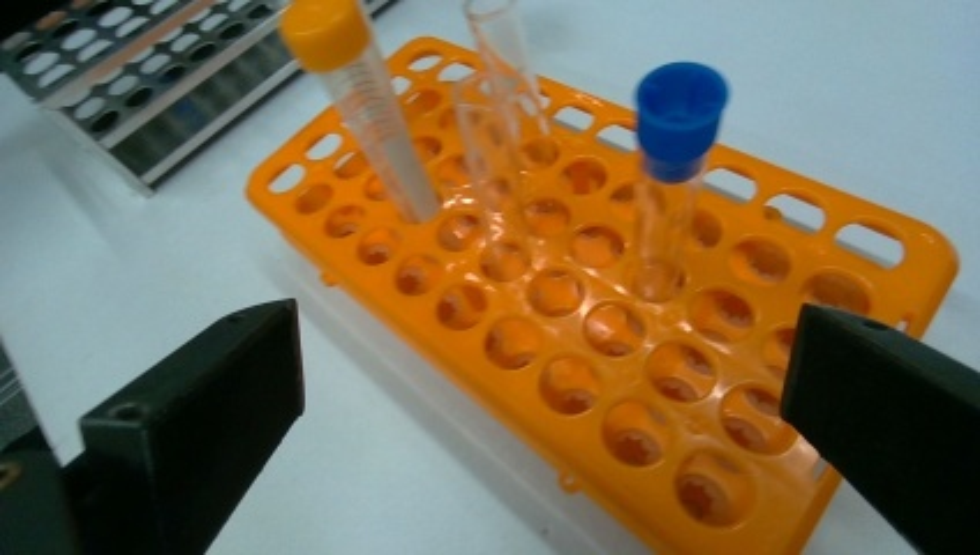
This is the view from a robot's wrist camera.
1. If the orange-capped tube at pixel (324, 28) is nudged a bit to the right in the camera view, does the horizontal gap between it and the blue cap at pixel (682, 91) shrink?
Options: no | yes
yes
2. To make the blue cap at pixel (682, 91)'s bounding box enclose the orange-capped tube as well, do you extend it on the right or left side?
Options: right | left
left
